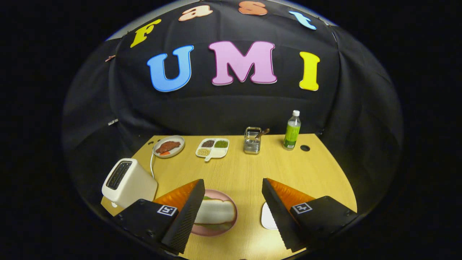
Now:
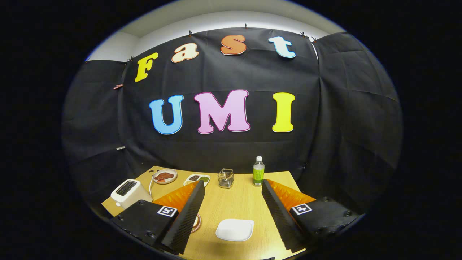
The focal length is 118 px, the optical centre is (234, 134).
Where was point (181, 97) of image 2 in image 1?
[190, 47]
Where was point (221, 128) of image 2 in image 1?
[242, 79]
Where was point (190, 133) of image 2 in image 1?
[201, 85]
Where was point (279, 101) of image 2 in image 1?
[306, 59]
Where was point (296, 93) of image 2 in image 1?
[320, 56]
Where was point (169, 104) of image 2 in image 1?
[174, 56]
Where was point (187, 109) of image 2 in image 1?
[197, 59]
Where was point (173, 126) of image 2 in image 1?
[178, 79]
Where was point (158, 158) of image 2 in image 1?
[158, 125]
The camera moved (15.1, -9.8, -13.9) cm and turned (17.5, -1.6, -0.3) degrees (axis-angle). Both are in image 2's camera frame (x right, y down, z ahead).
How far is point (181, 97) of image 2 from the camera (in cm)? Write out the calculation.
Match in image 1: (190, 47)
Lens distortion: too large to triangulate
Estimated depth ≈ 75.3 cm
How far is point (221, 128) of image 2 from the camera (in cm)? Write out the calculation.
Match in image 1: (242, 79)
Lens distortion: too large to triangulate
Estimated depth ≈ 79.5 cm
